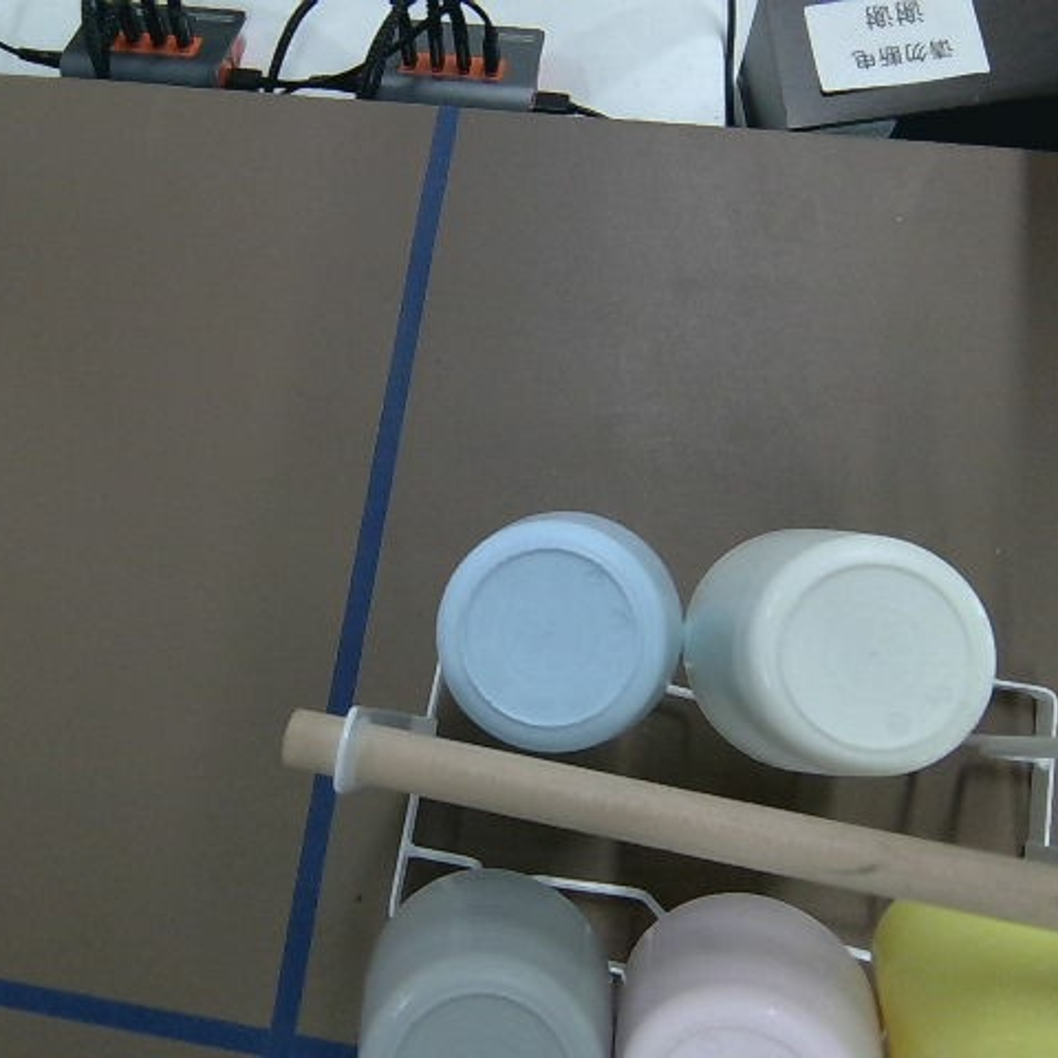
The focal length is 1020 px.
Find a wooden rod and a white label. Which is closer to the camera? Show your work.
Wooden rod: pixel (439, 770), depth ≈ 23.2 cm
White label: pixel (867, 42), depth ≈ 49.3 cm
Depths: 23.2 < 49.3
Closer: wooden rod
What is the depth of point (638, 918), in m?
0.380
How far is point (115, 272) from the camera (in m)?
0.461
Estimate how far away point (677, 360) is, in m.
0.429
